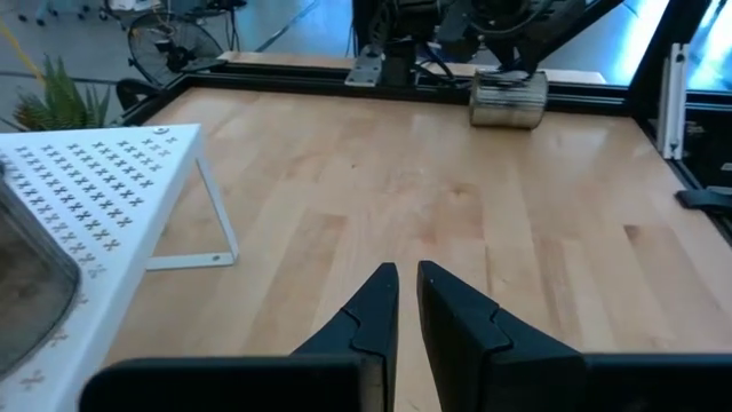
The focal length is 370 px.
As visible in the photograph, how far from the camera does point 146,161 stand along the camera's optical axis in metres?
0.23

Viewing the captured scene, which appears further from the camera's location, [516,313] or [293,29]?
[293,29]

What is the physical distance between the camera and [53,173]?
22.2 centimetres

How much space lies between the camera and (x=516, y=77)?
1.620 feet

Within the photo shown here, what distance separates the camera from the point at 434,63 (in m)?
0.61

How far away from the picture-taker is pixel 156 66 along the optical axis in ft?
7.56

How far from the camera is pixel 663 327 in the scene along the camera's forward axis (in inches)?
11.33

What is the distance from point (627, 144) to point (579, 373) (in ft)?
1.87

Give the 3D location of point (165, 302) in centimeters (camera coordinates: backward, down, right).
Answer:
(-31.5, 7.9, -17.4)

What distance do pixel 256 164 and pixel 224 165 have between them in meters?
0.04

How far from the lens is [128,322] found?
300 mm

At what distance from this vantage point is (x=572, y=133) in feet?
1.68

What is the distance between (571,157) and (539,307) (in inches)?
9.84

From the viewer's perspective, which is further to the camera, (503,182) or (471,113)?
(471,113)

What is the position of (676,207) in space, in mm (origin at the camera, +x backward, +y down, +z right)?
(-394, -2, 331)

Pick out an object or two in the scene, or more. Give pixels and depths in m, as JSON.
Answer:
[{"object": "tin", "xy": [509, 101], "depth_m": 0.496}]

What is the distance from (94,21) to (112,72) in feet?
5.80
